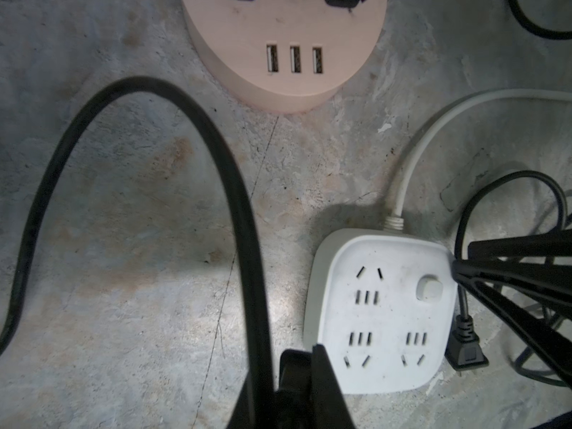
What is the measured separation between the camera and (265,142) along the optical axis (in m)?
0.155

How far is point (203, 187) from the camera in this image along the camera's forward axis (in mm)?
149

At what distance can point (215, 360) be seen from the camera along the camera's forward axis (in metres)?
0.161

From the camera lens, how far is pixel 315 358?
81 millimetres

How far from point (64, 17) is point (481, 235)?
31.0cm

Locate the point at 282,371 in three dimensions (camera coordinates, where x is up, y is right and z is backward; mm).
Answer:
(-47, -1, -75)

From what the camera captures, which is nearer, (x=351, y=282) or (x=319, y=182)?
(x=351, y=282)

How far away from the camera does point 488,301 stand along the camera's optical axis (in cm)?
14.0

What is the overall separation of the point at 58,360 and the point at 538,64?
39.8 cm

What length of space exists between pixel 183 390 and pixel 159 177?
0.131 meters

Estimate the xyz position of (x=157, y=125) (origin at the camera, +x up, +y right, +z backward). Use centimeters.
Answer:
(4.8, -7.4, -14.1)

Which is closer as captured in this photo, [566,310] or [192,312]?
[566,310]

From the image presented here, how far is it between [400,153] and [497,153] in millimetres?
92

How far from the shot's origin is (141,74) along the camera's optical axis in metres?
0.137

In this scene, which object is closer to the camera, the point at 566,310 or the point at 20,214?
the point at 566,310

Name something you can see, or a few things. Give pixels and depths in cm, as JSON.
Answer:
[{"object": "square white hub", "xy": [381, 315], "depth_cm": 15.0}]

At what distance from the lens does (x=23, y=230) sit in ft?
0.433

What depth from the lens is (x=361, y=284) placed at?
14.5 cm
